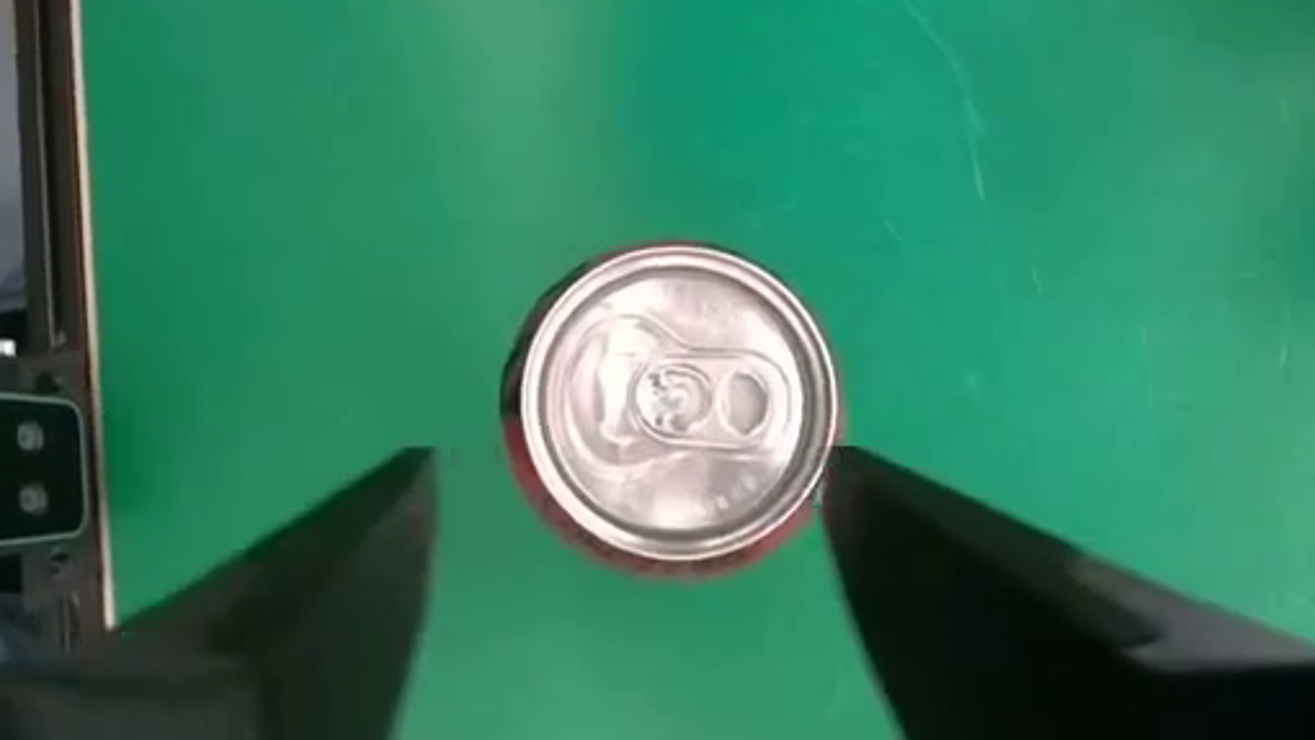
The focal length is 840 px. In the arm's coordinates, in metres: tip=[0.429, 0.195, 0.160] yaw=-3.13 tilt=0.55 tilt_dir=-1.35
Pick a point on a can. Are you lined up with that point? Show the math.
Can: pixel (669, 388)
Going straight down, the gripper lands at: (655, 490)
Offset right in the picture ≈ 0.003 m
Offset up in the picture ≈ 0.016 m
Picture right, in the arm's axes = (cos(yaw), sin(yaw)) = (cos(-3.13), sin(-3.13)) = (-1.000, -0.012)
Picture up, in the arm's axes = (-sin(yaw), cos(yaw)) = (0.012, -1.000)
Move = offset right · picture right + offset up · picture up = 0.003 · (-1.000, -0.012) + 0.016 · (0.012, -1.000) = (-0.003, -0.016) m
Target = tip + move = (0.429, 0.195) + (-0.003, -0.016) = (0.426, 0.179) m
Length of the move = √((-0.003)² + (-0.016)²) = 0.016 m
Lined up (within 0.02 m)? 0.016 < 0.02, so yes
